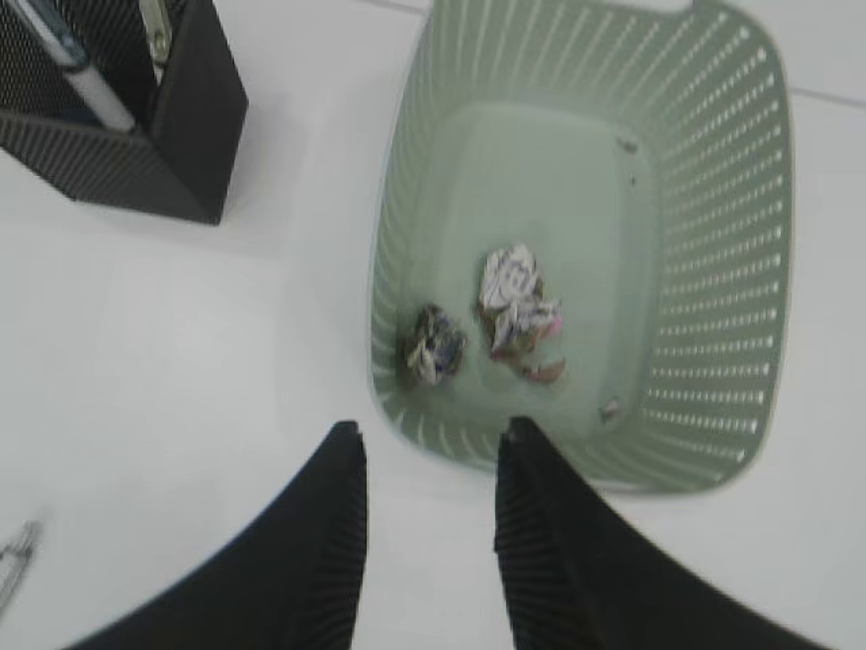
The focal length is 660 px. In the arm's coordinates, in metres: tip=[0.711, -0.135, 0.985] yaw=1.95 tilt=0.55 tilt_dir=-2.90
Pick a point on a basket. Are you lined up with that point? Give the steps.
Basket: pixel (612, 138)
Spot straight below the gripper: (396, 410)
Offset right in the image ≈ 0.122 m
Offset up in the image ≈ 0.139 m
Image right, in the arm's axes = (cos(yaw), sin(yaw)) = (cos(1.95), sin(1.95)) = (-0.370, 0.929)
Image up, in the arm's axes = (-sin(yaw), cos(yaw)) = (-0.929, -0.370)
Move = offset right × image right + offset up × image up = 0.122 × (-0.370, 0.929) + 0.139 × (-0.929, -0.370) = (-0.174, 0.062) m
Target = tip + move = (0.711, -0.135) + (-0.174, 0.062) = (0.537, -0.073) m
Length of the move = √((-0.174)² + 0.062²) = 0.185 m
Lined up (within 0.02 m)? 0.185 ≥ 0.02, so no
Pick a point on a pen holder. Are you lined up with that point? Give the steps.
Pen holder: pixel (167, 168)
Spot straight below the gripper: (396, 410)
Offset right in the image ≈ -0.083 m
Offset up in the image ≈ 0.090 m
Image right, in the arm's axes = (cos(yaw), sin(yaw)) = (cos(1.95), sin(1.95)) = (-0.370, 0.929)
Image up, in the arm's axes = (-sin(yaw), cos(yaw)) = (-0.929, -0.370)
Move = offset right × image right + offset up × image up = -0.083 × (-0.370, 0.929) + 0.090 × (-0.929, -0.370) = (-0.053, -0.110) m
Target = tip + move = (0.711, -0.135) + (-0.053, -0.110) = (0.658, -0.245) m
Length of the move = √((-0.053)² + (-0.110)²) = 0.122 m
Lined up (within 0.02 m)? 0.122 ≥ 0.02, so no
